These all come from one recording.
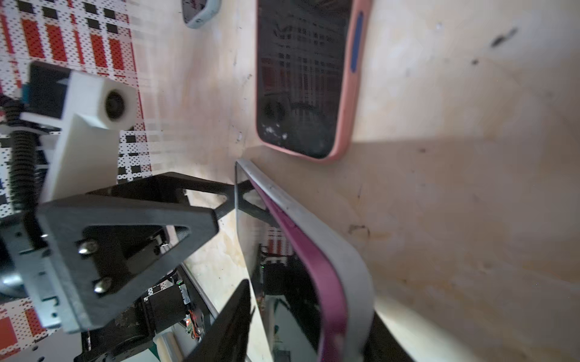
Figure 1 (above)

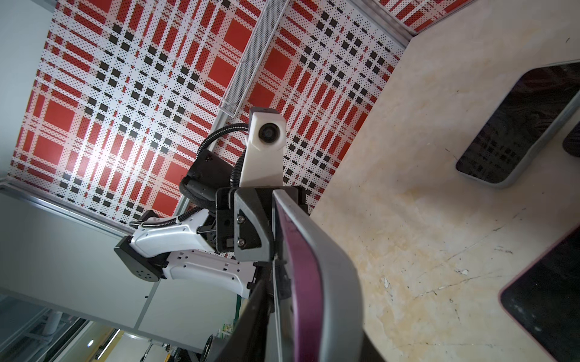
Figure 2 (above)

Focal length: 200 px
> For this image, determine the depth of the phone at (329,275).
5.6 cm
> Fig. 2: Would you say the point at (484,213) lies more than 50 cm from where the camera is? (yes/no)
no
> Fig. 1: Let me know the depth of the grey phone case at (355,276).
6.2 cm
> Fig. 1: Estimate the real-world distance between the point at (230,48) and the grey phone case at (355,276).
18.1 cm
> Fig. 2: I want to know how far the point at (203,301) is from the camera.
87.2 cm
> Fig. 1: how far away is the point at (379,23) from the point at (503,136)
5.8 cm
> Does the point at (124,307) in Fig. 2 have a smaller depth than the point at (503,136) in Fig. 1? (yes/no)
no
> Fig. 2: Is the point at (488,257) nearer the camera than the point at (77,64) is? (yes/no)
yes
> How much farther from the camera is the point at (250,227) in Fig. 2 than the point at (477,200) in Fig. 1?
12.6 cm
